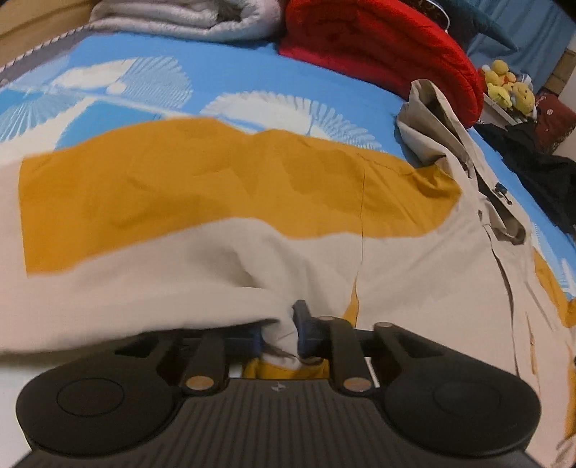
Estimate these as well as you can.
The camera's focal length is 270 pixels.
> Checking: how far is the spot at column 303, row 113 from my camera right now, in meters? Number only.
0.347
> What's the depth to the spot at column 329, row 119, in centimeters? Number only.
36.1
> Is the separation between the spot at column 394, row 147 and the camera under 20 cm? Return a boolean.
False
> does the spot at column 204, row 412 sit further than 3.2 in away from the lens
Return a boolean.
False
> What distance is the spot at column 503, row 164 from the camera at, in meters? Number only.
0.620
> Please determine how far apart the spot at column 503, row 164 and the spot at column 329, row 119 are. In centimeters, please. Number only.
70.4
